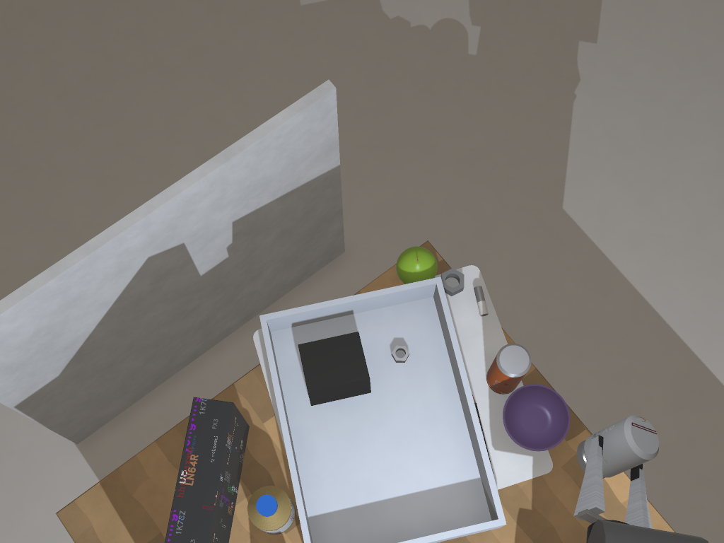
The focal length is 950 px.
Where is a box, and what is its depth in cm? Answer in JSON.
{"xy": [334, 368], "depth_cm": 149.8}
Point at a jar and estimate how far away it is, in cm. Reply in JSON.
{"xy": [623, 445], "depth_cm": 123.4}
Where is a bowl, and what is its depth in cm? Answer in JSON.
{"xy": [536, 417], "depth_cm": 154.0}
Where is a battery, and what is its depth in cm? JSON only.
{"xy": [481, 300], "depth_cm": 159.4}
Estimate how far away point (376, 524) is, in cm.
148.6
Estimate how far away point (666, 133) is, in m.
2.44
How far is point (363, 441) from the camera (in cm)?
152.9
